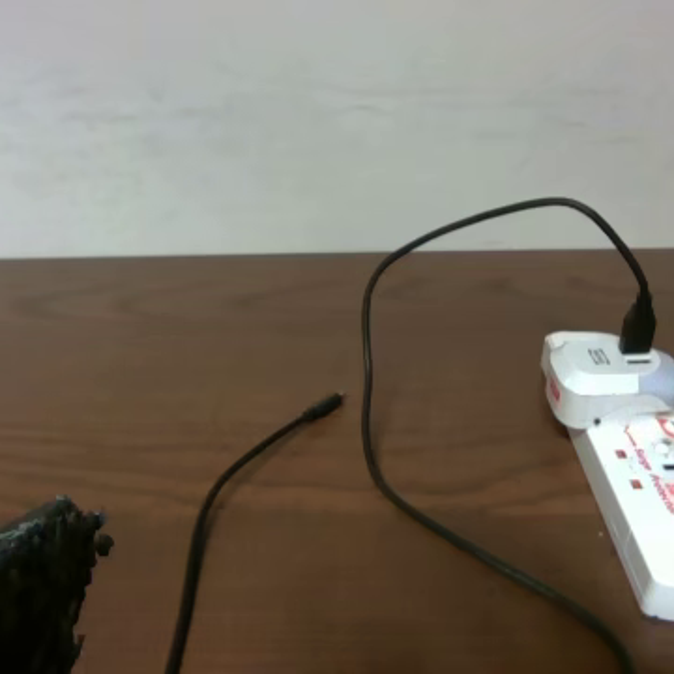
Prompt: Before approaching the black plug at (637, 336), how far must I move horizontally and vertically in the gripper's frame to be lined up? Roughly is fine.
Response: 14cm right, 7cm down

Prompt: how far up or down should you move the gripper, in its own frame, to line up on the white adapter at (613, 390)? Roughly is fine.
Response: 9cm down

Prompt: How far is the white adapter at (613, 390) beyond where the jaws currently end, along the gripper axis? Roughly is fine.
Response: Approximately 22cm

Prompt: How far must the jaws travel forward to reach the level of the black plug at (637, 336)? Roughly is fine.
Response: Approximately 24cm

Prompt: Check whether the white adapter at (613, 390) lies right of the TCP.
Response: Yes

